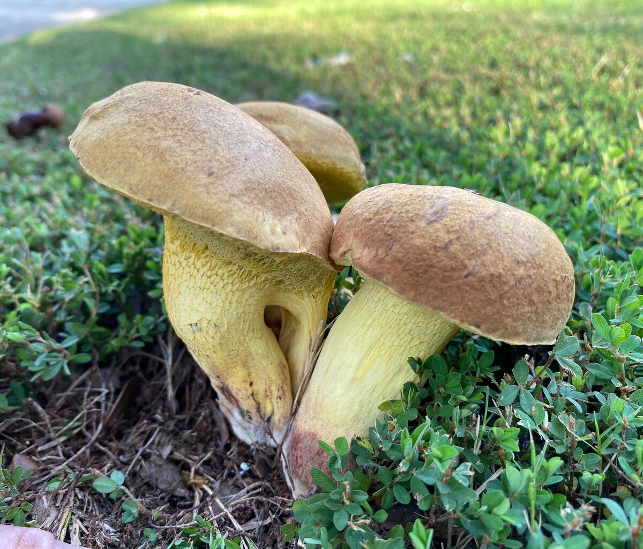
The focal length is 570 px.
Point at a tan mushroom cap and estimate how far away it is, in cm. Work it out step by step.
Pixel: (202, 166)
Edge pixels: (84, 112), (331, 226)
Apparent size = sqrt((331 - 84)^2 + (226 - 112)^2) = 272 px
Real size ≈ 9.2 cm
Depth = focal length * real size / apparent size = 570 * 9.2 / 272 = 19.3 cm
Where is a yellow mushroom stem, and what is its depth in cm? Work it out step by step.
Pixel: (238, 326)
Edge pixels: (199, 225), (284, 434)
Apparent size = sqrt((284 - 199)^2 + (434 - 225)^2) = 226 px
Real size ≈ 9.3 cm
Depth = focal length * real size / apparent size = 570 * 9.3 / 226 = 23.5 cm
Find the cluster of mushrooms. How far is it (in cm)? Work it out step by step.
Pixel: (298, 256)
Edge pixels: (70, 140), (552, 340)
Apparent size = sqrt((552 - 70)^2 + (340 - 140)^2) = 522 px
Real size ≈ 18.8 cm
Depth = focal length * real size / apparent size = 570 * 18.8 / 522 = 20.5 cm
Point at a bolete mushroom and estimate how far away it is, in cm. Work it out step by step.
Pixel: (222, 237)
Edge pixels: (152, 82), (283, 434)
Apparent size = sqrt((283 - 152)^2 + (434 - 82)^2) = 376 px
Real size ≈ 13.6 cm
Depth = focal length * real size / apparent size = 570 * 13.6 / 376 = 20.6 cm
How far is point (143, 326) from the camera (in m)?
0.277
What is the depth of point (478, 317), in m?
0.183
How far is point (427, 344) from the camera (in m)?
0.220
